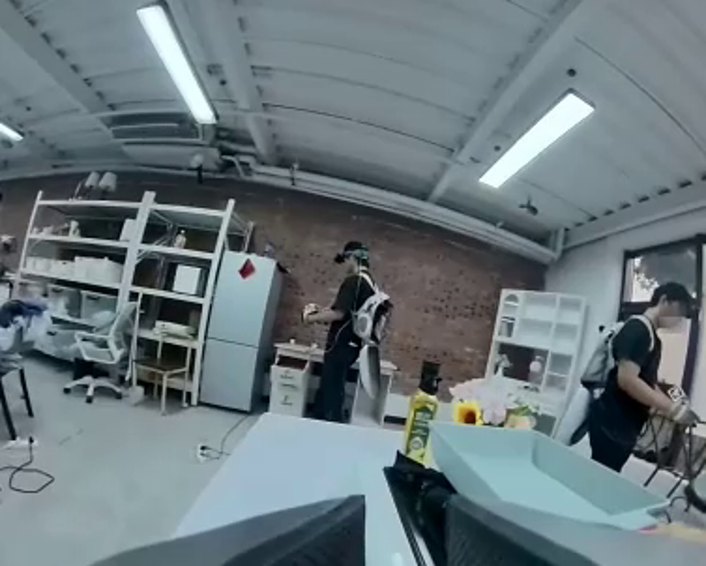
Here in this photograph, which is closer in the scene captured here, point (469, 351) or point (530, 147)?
point (530, 147)

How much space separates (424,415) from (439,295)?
10.339 feet

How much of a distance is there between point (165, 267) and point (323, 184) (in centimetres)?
204.0

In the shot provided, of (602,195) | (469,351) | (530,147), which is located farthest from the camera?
(469,351)

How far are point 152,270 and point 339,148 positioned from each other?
8.304 feet

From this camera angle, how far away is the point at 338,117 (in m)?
2.760

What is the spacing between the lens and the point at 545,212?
3.051 metres

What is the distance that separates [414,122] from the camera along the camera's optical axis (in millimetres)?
2556

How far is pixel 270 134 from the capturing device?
10.478 feet

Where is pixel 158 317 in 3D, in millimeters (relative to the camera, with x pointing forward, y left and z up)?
(3007, 2203, -283)

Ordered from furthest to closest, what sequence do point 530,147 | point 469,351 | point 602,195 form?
point 469,351, point 602,195, point 530,147

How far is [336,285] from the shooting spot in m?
3.399

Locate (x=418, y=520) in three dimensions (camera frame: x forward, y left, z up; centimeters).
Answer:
(18.1, -4.9, -19.9)

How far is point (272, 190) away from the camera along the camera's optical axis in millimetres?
3582

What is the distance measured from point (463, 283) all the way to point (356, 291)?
1.905m

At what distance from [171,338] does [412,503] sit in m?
2.960

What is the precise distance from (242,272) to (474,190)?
2.683m

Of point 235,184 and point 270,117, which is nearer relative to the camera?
point 270,117

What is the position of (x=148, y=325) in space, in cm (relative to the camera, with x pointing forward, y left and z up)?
(282.3, 220.3, -33.7)

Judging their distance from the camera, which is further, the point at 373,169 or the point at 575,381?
the point at 373,169

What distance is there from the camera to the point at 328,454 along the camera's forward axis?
1.632 ft

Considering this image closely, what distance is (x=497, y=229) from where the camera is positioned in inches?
125.02

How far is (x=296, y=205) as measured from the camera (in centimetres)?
355.7
